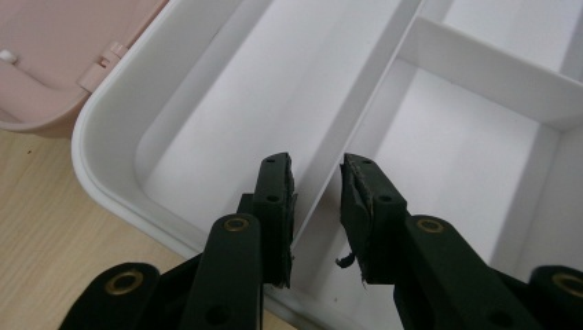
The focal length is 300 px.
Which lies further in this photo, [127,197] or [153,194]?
[153,194]

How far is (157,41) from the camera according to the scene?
0.366 feet

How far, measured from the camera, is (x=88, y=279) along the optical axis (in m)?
0.204

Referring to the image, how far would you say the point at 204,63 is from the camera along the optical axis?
0.450 feet

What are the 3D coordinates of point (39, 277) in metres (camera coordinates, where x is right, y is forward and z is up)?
(-0.174, 0.205, -0.077)

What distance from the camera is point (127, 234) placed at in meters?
0.212

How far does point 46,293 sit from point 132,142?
6.42 inches

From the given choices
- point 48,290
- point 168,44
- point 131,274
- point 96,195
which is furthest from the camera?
point 48,290

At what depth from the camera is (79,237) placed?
212mm

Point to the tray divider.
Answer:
(358, 124)

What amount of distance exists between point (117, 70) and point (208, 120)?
3.9cm

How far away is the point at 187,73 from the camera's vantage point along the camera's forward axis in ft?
0.442

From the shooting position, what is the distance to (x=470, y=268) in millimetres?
58

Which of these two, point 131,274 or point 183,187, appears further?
point 183,187

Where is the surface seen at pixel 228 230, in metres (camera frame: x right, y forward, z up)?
(-0.014, 0.068, -0.015)

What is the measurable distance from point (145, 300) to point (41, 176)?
0.781 feet

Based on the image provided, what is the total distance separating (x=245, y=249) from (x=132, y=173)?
0.263 ft

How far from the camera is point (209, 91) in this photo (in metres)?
0.134
